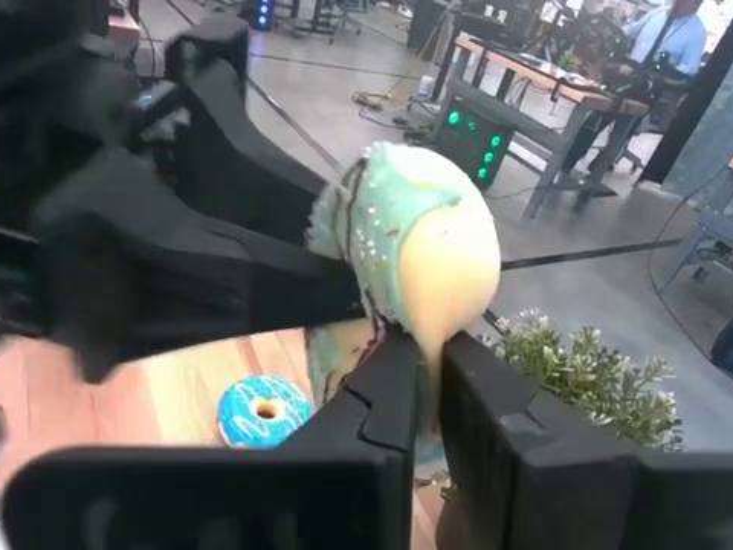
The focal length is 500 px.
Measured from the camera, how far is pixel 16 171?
12.5 centimetres

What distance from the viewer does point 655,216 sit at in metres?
3.984

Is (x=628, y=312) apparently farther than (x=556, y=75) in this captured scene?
No

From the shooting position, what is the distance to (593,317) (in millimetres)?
2467

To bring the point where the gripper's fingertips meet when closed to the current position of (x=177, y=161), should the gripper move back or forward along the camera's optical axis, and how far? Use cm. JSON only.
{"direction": "forward", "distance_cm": 6.1}

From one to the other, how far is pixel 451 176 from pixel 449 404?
52 millimetres

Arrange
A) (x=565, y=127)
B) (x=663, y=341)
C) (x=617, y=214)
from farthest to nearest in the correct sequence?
(x=617, y=214) → (x=565, y=127) → (x=663, y=341)

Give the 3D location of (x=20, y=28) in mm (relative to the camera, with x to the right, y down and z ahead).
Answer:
(-90, -64, 129)

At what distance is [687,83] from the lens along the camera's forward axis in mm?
3700

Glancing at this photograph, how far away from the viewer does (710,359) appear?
237.3cm

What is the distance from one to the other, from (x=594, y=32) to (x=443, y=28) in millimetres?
1368

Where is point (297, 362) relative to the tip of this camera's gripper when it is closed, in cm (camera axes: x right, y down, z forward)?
(-8.9, 7.9, 44.2)

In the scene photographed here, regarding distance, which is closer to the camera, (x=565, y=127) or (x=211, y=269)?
(x=211, y=269)

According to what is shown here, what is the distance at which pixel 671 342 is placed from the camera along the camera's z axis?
2419mm

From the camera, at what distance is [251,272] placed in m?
0.124

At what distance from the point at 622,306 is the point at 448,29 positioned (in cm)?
288.0

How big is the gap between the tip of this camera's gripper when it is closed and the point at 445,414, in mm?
19

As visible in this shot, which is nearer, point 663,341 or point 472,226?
point 472,226

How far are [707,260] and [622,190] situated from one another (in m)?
1.557

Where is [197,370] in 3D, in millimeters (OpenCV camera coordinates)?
(-171, 97, 504)

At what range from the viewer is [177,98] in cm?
17.2

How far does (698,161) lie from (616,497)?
471.4 centimetres

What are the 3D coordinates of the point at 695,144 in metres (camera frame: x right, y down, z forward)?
(2.599, -1.031, 3.856)

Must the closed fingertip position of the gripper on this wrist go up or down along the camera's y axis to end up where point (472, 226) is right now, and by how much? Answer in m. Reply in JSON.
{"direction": "up", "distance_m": 0.029}

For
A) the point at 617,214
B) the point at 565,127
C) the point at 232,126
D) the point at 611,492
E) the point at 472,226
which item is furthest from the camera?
the point at 617,214

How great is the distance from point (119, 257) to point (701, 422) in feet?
7.829

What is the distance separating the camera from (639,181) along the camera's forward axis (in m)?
4.366
